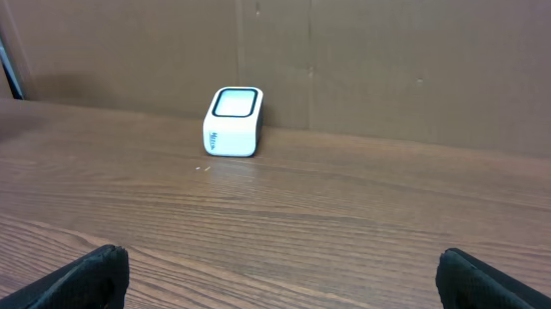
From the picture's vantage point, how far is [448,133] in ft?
1.87

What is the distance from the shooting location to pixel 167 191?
18.40 inches

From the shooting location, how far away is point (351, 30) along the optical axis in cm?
54.7

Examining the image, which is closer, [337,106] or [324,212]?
[324,212]

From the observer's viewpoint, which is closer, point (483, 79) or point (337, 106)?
point (483, 79)

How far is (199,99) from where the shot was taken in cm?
71.9

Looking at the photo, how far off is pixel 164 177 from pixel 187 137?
5.97 inches

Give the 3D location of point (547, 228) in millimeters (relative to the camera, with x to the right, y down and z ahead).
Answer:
(323, 88, 377)

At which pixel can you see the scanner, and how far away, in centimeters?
(233, 121), 53.6 centimeters

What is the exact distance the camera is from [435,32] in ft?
1.66

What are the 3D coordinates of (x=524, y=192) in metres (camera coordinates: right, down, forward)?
(0.348, 0.053, 0.443)

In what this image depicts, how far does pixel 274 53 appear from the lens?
2.005ft

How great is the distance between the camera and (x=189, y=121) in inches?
27.95

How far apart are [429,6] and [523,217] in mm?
333

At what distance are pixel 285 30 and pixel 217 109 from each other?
0.19 metres

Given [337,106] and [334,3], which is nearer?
[334,3]

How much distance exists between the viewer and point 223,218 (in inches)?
16.14

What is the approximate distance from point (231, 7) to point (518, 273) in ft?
1.91

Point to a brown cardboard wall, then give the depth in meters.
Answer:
[387,47], 0.539 meters
